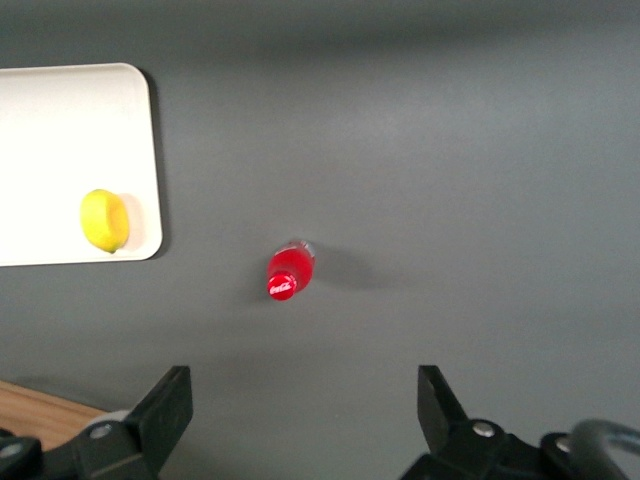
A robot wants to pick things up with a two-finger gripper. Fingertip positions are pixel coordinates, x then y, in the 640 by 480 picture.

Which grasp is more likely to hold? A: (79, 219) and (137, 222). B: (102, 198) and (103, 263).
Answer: A

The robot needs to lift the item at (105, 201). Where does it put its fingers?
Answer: [[76, 213], [139, 215]]

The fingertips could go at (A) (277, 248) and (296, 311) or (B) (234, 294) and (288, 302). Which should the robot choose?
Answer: A

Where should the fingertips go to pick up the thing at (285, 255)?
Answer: [[277, 250], [296, 308]]

